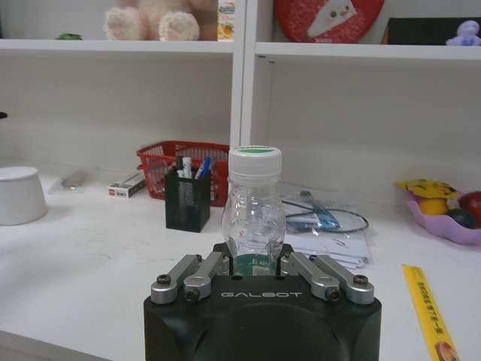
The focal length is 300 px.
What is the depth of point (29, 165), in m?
0.95
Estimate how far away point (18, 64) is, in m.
0.89
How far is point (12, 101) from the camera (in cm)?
93.6
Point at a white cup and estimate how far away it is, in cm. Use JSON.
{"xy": [19, 194], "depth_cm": 55.9}
